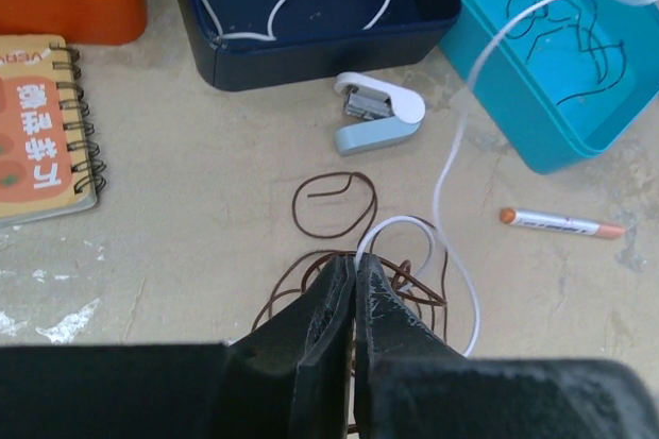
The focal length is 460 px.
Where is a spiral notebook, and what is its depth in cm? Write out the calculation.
Location: (3, 132)
Opposite edges: (6, 37), (15, 224)
Span in pixels = sqrt((15 - 6)^2 + (224 - 37)^2) = 187 px
Real span ≈ 10.8 cm
Distance from the camera = focal length * real span / span in pixels = 460 * 10.8 / 187 = 26.6 cm
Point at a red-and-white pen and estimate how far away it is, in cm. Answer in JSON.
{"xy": [562, 222], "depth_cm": 37.5}
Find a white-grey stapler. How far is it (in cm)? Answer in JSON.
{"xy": [377, 112], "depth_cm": 32.6}
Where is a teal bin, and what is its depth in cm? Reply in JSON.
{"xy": [519, 111], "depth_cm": 36.1}
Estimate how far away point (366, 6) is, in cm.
36.5
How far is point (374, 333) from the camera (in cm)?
8.2
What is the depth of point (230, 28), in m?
0.32
